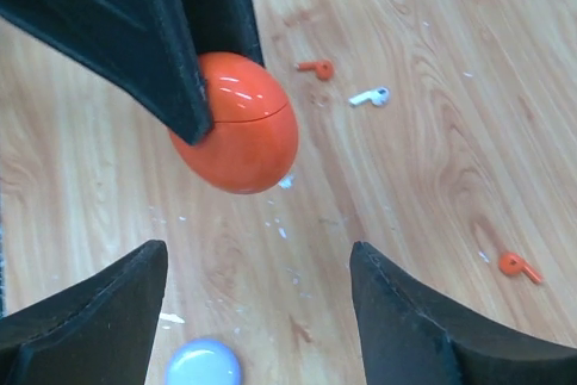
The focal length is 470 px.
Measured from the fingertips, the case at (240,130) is 4.0cm away.
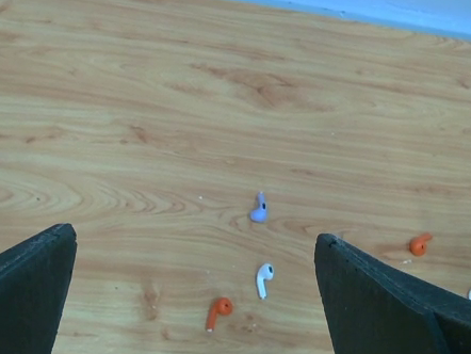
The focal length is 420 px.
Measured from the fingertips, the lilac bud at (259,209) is 28.4cm away.
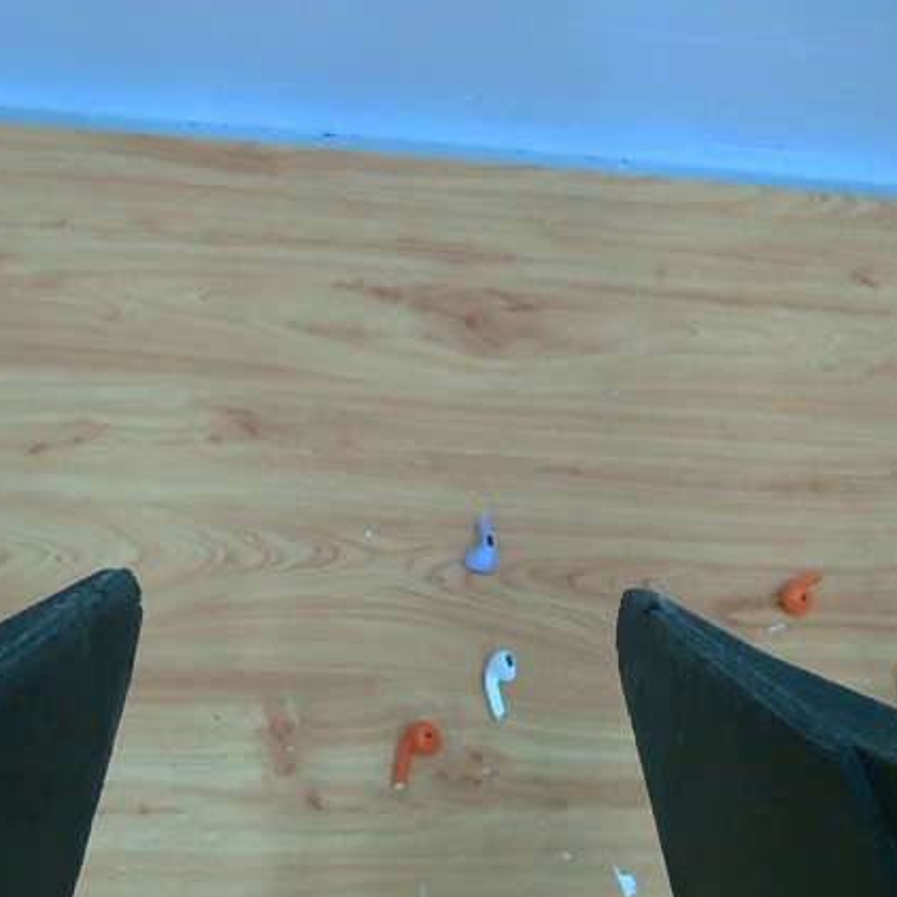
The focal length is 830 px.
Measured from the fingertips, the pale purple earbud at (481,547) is 29.7cm away.
